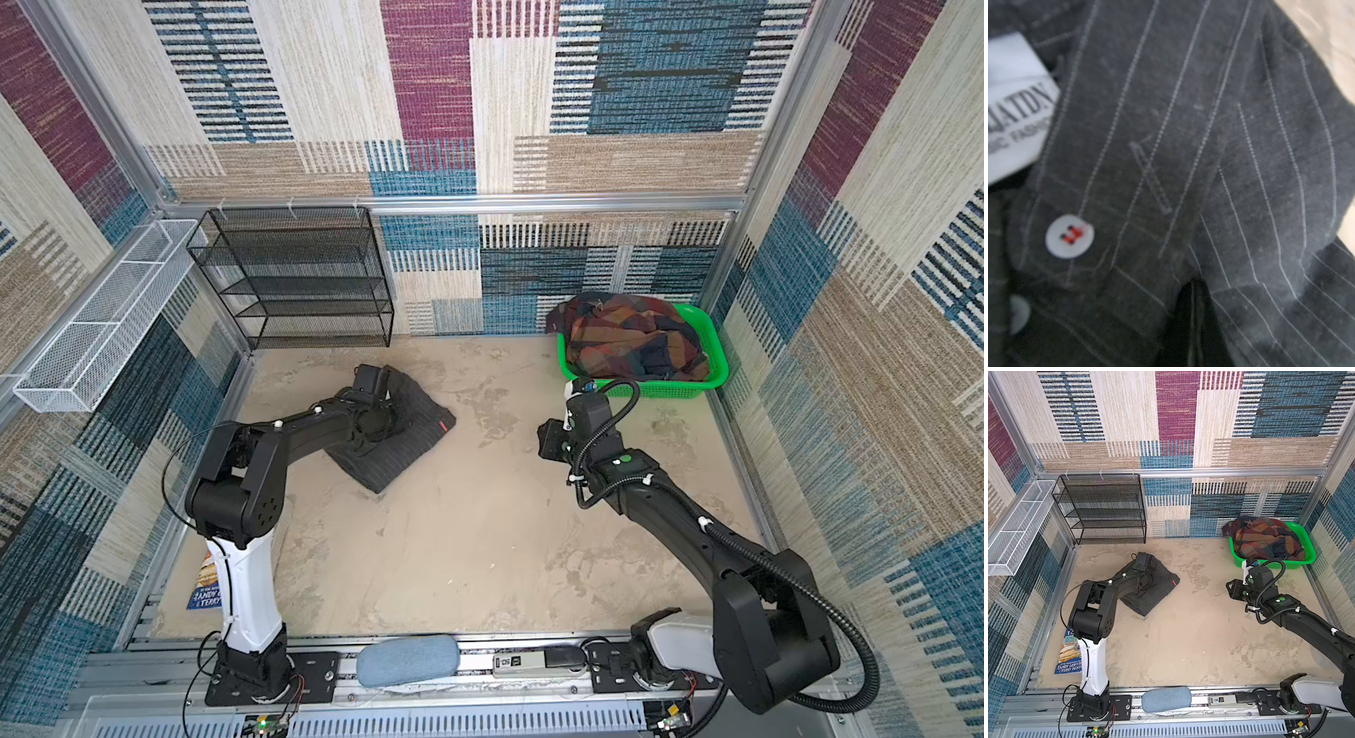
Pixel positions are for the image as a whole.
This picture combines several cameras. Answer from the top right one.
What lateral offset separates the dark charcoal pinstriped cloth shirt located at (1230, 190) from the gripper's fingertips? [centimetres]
Right: 1.7 cm.
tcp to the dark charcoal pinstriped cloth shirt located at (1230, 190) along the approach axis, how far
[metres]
~0.018 m.
